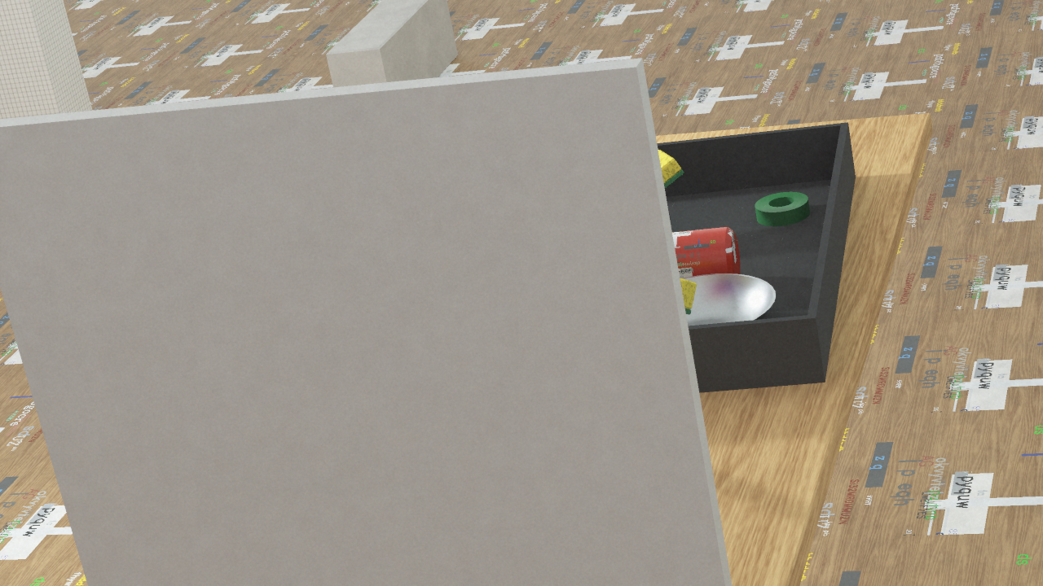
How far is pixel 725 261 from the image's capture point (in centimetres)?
261.9

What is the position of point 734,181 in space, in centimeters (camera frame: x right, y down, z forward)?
(27.6, -14.5, 295.1)

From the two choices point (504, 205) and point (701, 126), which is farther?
point (701, 126)

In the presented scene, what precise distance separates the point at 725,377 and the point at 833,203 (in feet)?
1.127

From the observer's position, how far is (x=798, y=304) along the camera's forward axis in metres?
2.581

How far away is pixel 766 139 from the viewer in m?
2.920

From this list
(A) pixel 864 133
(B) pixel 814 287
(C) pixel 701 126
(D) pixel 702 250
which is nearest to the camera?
(B) pixel 814 287

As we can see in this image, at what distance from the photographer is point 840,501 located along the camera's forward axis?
3499 mm

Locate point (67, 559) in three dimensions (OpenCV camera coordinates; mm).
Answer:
(-759, 446, 3800)

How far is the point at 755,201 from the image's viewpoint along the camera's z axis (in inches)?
114.32

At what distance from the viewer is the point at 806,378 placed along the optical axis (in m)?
2.393

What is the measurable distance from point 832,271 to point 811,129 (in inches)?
15.44

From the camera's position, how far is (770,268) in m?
2.694

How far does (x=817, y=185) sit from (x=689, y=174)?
16.8 cm

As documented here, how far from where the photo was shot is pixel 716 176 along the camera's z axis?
2953mm

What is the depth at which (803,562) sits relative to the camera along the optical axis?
2101 mm

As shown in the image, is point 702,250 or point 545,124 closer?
point 545,124

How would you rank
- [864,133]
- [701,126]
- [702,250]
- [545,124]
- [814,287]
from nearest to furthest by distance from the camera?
[545,124] → [814,287] → [702,250] → [864,133] → [701,126]

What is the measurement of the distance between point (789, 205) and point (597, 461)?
3.719 ft

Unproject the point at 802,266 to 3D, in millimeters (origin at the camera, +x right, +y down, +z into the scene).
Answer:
(331, -31, 2681)

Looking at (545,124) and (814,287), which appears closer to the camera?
(545,124)

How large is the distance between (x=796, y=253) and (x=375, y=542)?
102.8 centimetres

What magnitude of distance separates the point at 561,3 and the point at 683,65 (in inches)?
33.00
